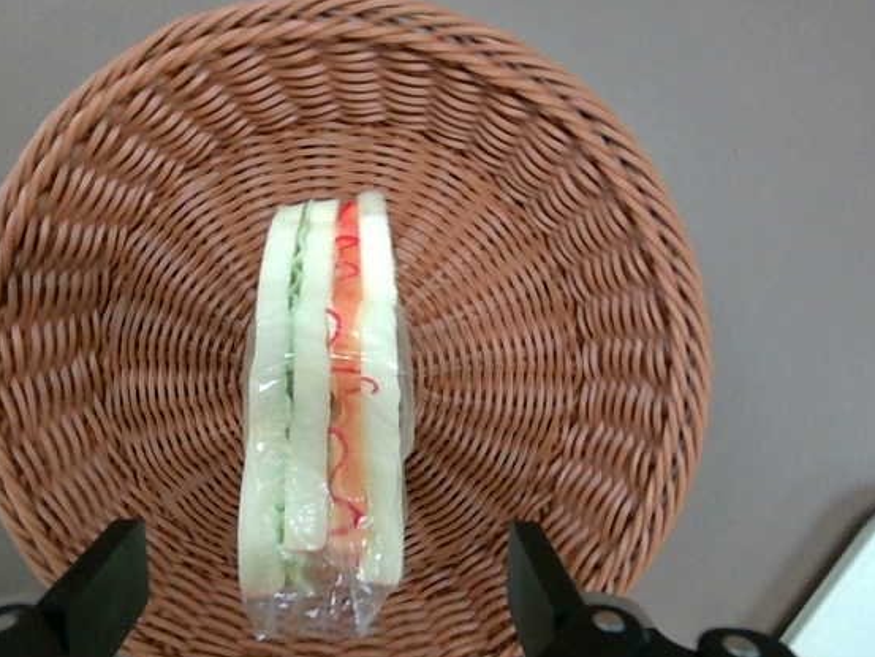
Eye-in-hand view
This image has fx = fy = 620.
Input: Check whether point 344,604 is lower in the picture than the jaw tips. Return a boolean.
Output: True.
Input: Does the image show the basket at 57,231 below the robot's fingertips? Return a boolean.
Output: False.
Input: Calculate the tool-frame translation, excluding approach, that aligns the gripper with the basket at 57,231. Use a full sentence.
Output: To line the gripper up with the basket at 57,231 in its own frame, it should move 0.116 m left and 0.079 m up.
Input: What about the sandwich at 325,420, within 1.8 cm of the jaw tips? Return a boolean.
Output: False
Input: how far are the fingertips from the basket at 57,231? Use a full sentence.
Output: Measured at the fingertips, my distance to the basket at 57,231 is 0.171 m.
